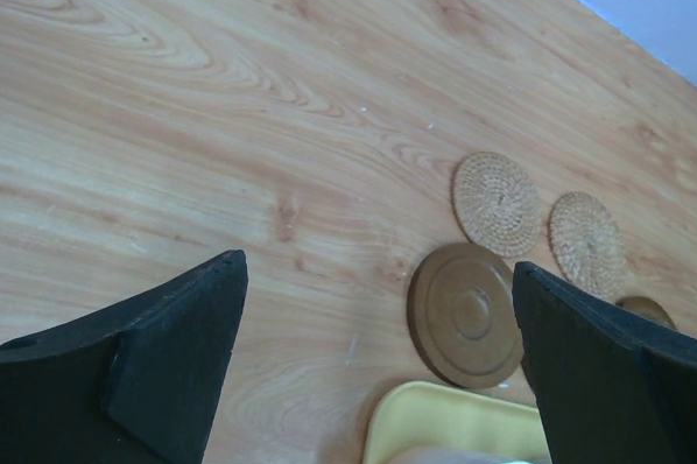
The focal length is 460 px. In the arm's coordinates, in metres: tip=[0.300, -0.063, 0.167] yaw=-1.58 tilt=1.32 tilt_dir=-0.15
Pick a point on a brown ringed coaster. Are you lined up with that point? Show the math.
Brown ringed coaster: pixel (464, 332)
Where the gripper would land if lowered straight down: (256, 329)
Offset right in the picture ~ 0.154 m
Offset up in the picture ~ 0.011 m
Picture right, in the arm's axes = (cos(yaw), sin(yaw)) = (cos(-1.58), sin(-1.58)) = (-0.009, -1.000)
Picture up, in the arm's axes = (-sin(yaw), cos(yaw)) = (1.000, -0.009)
Move = offset right * picture right + offset up * picture up = 0.154 * (-0.009, -1.000) + 0.011 * (1.000, -0.009) = (0.010, -0.154) m
Goal = tip + move = (0.300, -0.063) + (0.010, -0.154) = (0.310, -0.217) m
Distance to move = sqrt(0.010**2 + (-0.154)**2) = 0.154 m
Lined up (within 0.02 m)? 0.154 >= 0.02, so no
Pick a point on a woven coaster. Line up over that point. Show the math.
Woven coaster: pixel (495, 196)
Where the gripper would land if lowered straight down: (256, 329)
Offset right in the picture ~ 0.194 m
Offset up in the picture ~ 0.133 m
Picture right, in the arm's axes = (cos(yaw), sin(yaw)) = (cos(-1.58), sin(-1.58)) = (-0.009, -1.000)
Picture up, in the arm's axes = (-sin(yaw), cos(yaw)) = (1.000, -0.009)
Move = offset right * picture right + offset up * picture up = 0.194 * (-0.009, -1.000) + 0.133 * (1.000, -0.009) = (0.131, -0.195) m
Goal = tip + move = (0.300, -0.063) + (0.131, -0.195) = (0.431, -0.258) m
Distance to move = sqrt(0.131**2 + (-0.195)**2) = 0.235 m
Lined up before the move (within 0.02 m)? 0.235 >= 0.02, so no
